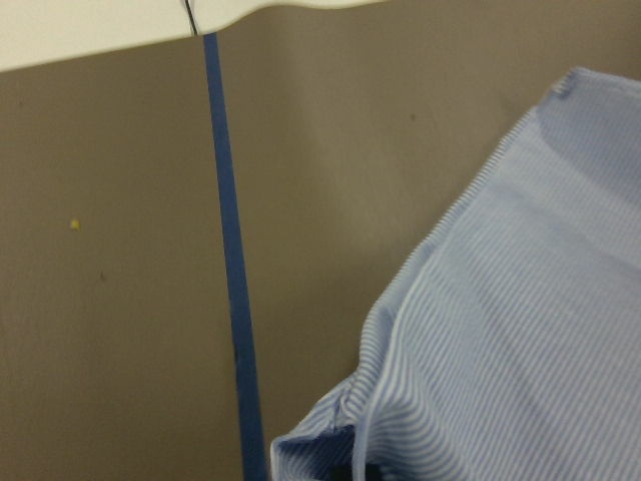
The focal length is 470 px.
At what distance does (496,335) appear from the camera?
216 mm

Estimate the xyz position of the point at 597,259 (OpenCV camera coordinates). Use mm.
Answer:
(139, 8, 234)

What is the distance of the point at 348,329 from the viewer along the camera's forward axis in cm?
22.4

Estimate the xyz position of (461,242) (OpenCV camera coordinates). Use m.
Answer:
(0.073, -0.001, 0.241)

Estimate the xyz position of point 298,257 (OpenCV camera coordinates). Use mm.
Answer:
(-12, 7, 246)

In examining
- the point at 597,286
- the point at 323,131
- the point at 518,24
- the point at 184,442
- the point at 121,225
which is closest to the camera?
the point at 184,442

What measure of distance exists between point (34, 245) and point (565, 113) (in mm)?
318

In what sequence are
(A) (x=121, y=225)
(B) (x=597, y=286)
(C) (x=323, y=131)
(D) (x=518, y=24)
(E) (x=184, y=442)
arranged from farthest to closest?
1. (D) (x=518, y=24)
2. (C) (x=323, y=131)
3. (A) (x=121, y=225)
4. (B) (x=597, y=286)
5. (E) (x=184, y=442)

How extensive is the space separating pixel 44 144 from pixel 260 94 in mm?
141

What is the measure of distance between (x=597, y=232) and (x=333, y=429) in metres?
0.17

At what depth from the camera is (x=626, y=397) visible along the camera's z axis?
0.656ft

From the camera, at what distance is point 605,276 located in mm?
229

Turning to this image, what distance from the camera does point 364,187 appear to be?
265 millimetres

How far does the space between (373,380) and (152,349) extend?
0.11 m

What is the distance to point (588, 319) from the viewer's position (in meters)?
0.22

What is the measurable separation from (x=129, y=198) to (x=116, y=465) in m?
0.14

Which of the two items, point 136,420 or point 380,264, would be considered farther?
point 380,264

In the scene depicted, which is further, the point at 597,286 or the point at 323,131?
the point at 323,131

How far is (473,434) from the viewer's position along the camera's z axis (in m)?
0.20

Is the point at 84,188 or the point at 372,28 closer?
the point at 84,188

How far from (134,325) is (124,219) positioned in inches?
2.58

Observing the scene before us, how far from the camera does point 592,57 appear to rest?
30.6 cm

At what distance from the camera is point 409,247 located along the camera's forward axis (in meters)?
0.24
